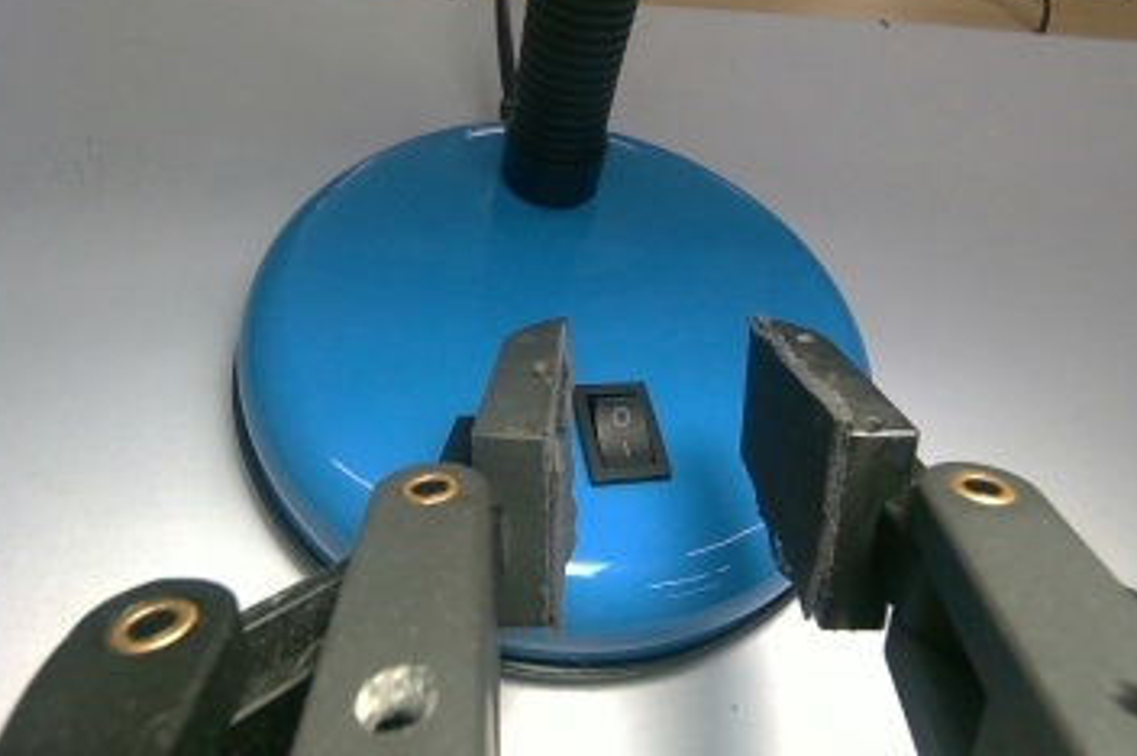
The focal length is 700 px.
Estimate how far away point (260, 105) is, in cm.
20.9
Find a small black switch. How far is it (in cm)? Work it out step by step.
Location: (618, 424)
Edge pixels: (610, 385), (631, 480)
Apparent size = sqrt((631 - 610)**2 + (480 - 385)**2) = 97 px
Real size ~ 1.9 cm
Depth = focal length * real size / apparent size = 700 * 1.9 / 97 = 13.7 cm
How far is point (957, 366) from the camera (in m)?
0.196
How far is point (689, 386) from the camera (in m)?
0.141
